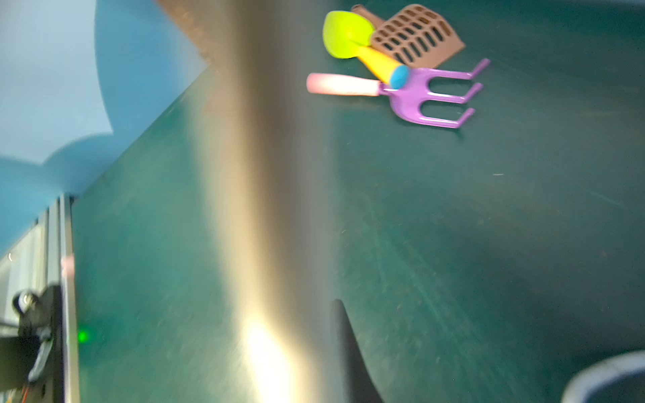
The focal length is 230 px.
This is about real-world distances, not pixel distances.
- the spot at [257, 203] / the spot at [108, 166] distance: 0.433 m
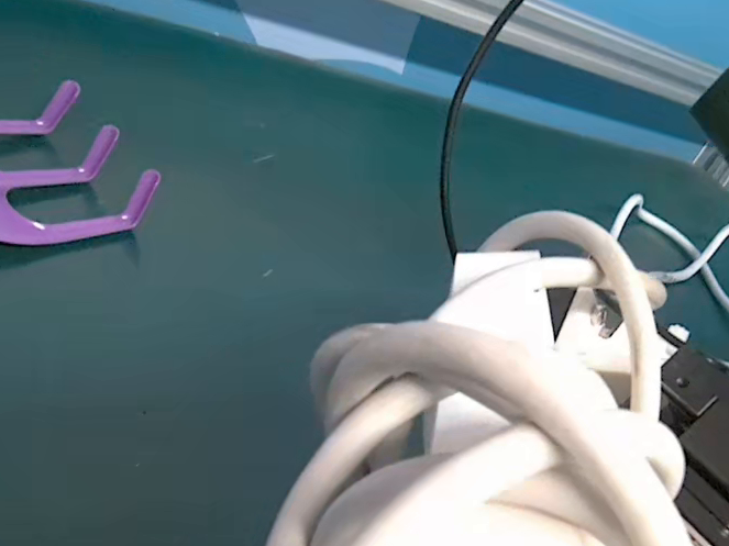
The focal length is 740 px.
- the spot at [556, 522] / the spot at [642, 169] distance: 0.597 m
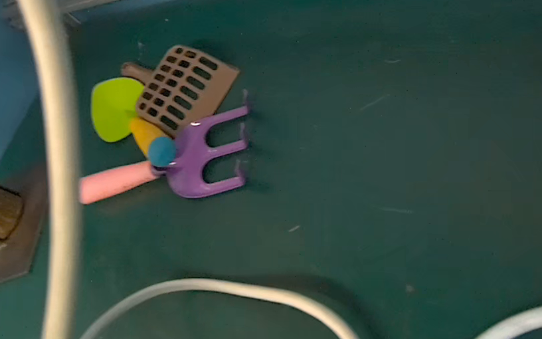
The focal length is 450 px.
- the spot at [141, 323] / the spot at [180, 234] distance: 0.068 m
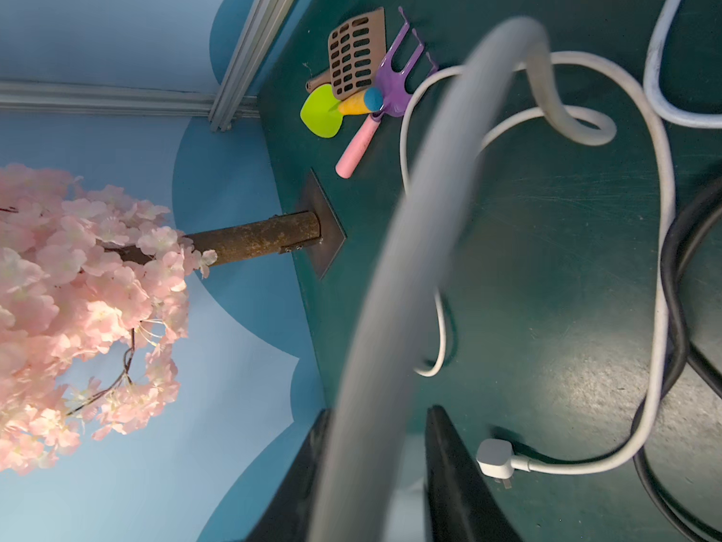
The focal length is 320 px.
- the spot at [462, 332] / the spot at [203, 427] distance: 0.565 m
